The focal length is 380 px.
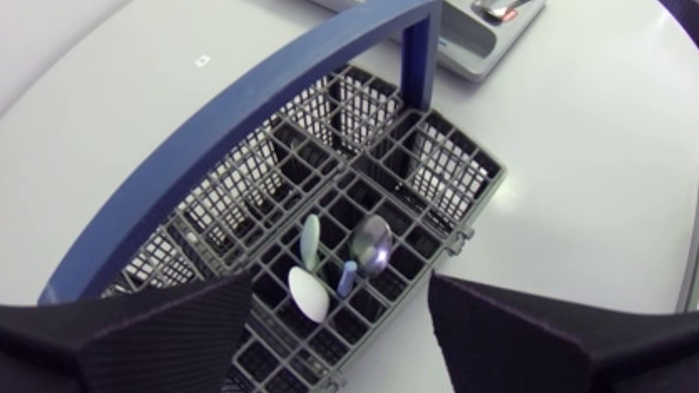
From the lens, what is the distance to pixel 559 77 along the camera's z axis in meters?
0.408

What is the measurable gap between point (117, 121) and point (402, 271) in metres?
0.382

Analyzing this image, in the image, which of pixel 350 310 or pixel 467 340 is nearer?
pixel 467 340

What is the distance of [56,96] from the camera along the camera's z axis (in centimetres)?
41.4

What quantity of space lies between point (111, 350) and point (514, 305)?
7.1 cm

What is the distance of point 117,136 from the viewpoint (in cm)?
37.8

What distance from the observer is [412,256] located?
0.634 ft

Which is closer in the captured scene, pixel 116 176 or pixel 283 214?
pixel 283 214

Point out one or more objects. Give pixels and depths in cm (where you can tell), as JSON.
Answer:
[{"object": "steel round-bowled spoon", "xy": [372, 243], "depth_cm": 17.5}, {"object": "dark grey mesh cutlery basket", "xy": [443, 163]}]

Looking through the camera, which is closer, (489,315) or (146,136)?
(489,315)

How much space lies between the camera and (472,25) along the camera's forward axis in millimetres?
406

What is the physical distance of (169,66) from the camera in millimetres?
425

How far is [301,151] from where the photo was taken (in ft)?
0.728

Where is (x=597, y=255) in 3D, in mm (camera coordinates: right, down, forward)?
(240, 58, 308)

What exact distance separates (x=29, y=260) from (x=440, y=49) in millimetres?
514

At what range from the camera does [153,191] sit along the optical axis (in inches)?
3.97

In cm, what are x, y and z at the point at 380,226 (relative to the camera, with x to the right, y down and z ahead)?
(1.5, 1.4, 17.7)

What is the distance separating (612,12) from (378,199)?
620 mm
